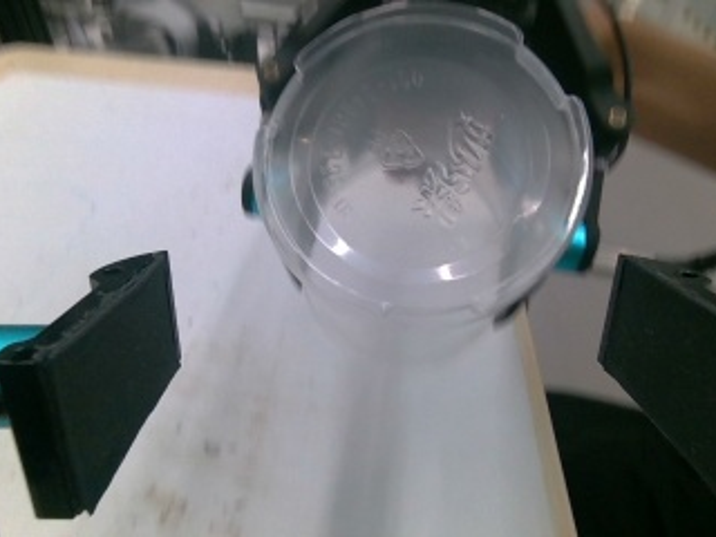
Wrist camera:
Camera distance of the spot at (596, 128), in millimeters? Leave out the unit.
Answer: 147
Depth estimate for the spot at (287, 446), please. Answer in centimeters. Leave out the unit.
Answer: 24.1
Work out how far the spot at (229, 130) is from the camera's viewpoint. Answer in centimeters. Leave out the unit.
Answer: 45.9
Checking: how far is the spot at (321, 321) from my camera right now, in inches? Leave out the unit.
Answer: 11.9
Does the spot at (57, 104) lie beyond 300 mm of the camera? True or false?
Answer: True
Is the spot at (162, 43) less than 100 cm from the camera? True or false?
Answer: False
